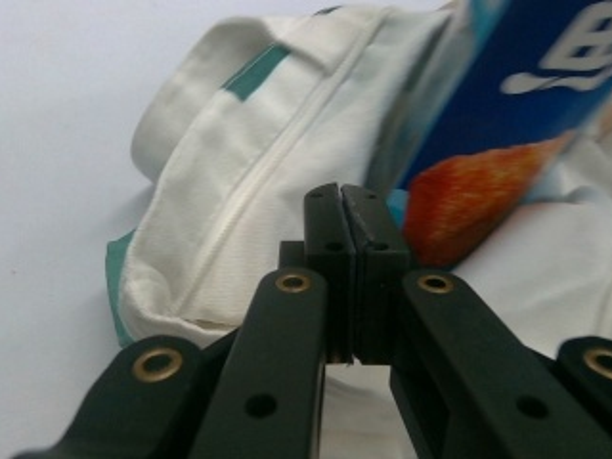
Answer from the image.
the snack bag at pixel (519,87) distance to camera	12.0 cm
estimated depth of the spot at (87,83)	26.0 cm
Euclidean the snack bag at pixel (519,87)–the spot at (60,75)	26.2 cm
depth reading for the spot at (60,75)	25.9 cm
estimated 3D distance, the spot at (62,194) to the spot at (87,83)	8.8 cm
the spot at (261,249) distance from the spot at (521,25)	9.5 cm
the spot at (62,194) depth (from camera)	21.3 cm
